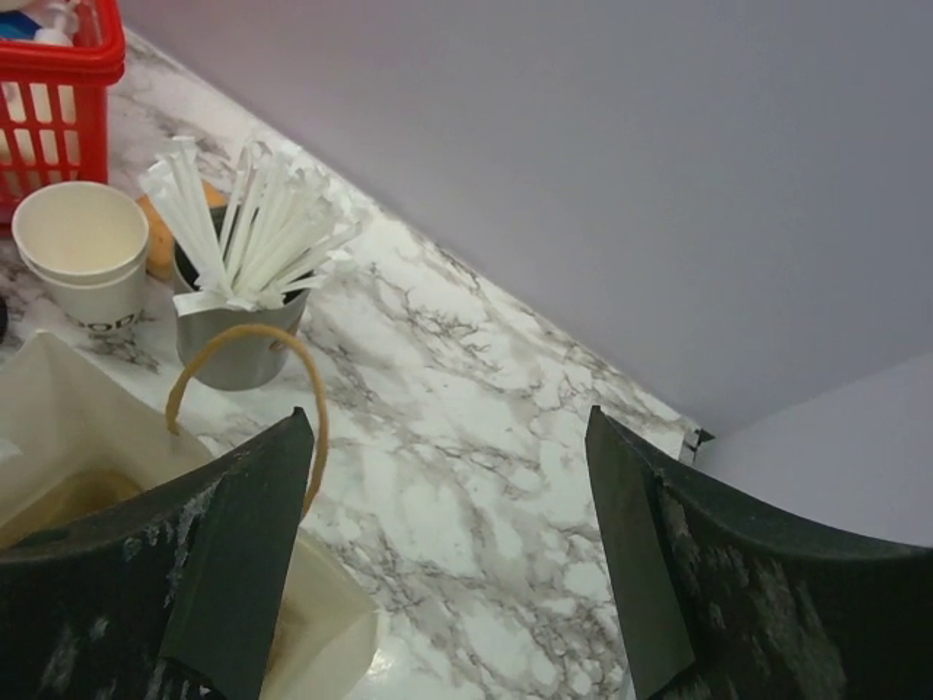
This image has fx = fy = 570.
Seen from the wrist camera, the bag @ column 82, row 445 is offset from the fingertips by 25 cm left.
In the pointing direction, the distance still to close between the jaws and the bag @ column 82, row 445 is 12 cm.
